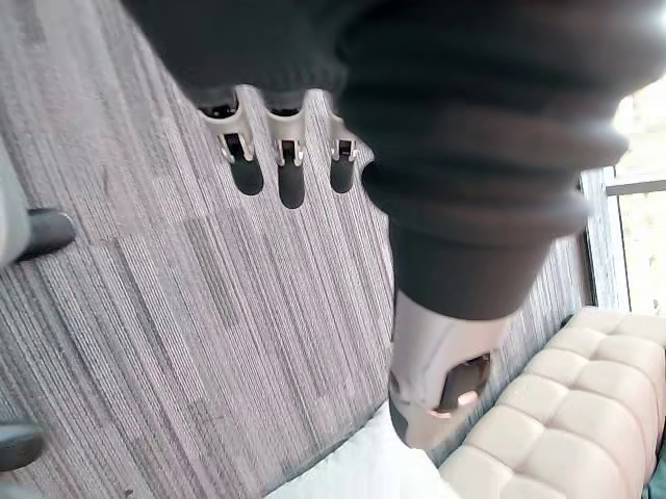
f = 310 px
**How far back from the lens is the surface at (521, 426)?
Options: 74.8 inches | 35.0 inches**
35.0 inches

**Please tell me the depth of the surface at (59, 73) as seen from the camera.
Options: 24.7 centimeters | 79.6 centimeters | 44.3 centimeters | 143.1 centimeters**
44.3 centimeters

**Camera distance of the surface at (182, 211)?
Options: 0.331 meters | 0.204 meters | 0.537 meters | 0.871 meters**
0.537 meters

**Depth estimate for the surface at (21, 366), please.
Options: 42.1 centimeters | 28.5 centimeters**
42.1 centimeters

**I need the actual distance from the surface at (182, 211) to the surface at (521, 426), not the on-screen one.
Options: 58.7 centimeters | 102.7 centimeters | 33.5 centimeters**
102.7 centimeters

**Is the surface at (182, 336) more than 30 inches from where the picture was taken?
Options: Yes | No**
No

